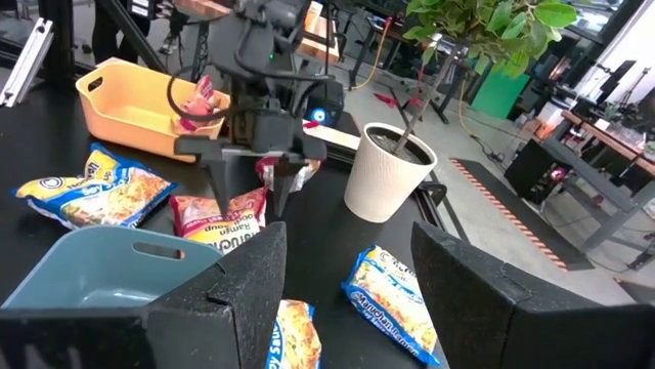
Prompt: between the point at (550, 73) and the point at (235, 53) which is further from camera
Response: The point at (550, 73)

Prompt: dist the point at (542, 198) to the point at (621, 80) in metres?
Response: Approximately 1.78 m

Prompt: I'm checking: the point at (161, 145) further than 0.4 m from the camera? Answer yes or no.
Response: Yes

